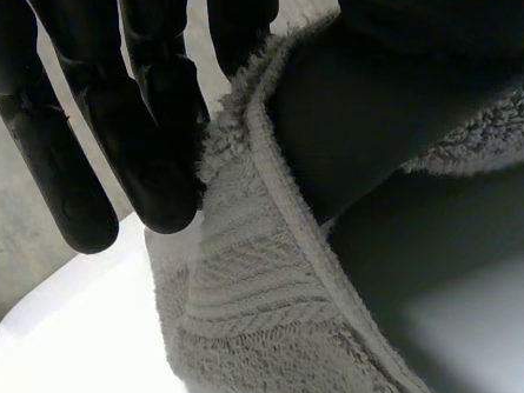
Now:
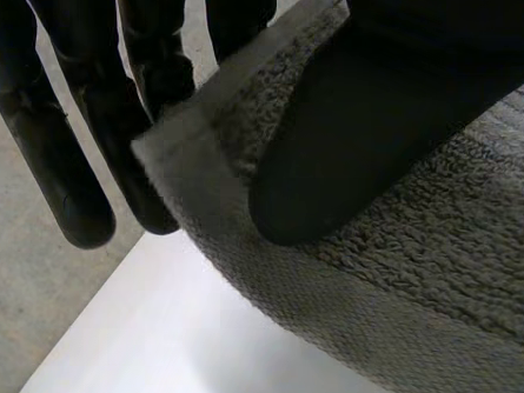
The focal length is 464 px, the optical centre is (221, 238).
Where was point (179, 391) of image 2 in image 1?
[123, 334]
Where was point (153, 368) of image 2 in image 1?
[114, 312]
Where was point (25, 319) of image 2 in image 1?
[38, 242]
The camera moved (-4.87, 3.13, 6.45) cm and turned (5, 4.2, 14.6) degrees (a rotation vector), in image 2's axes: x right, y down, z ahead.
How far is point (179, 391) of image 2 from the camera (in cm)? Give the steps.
Match in image 1: (123, 334)
Lens distortion: small
Corrected for the turn = (123, 334) rotated by (-5, -4.2, -14.6) degrees = (118, 406)
Parallax in x = 118 − 179 = -61 px
Pixels from centre = 118 − 221 = -103 px
Depth = (focal length × move right − pixels from centre × move ahead) / parallax = (464 × (-4.87) − (-103) × 6.45) / (-61) = (-2259.68 − (-664.35)) / (-61) = -1595.33 / (-61) = 26.2 cm
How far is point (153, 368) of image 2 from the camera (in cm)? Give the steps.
Match in image 1: (114, 312)
Lens distortion: small
Corrected for the turn = (114, 312) rotated by (-5, -4.2, -14.6) degrees = (104, 386)
Parallax in x = 104 − 153 = -49 px
Pixels from centre = 104 − 221 = -117 px
Depth = (focal length × move right − pixels from centre × move ahead) / parallax = (464 × (-4.87) − (-117) × 6.45) / (-49) = (-2259.68 − (-754.65)) / (-49) = -1505.03 / (-49) = 30.7 cm
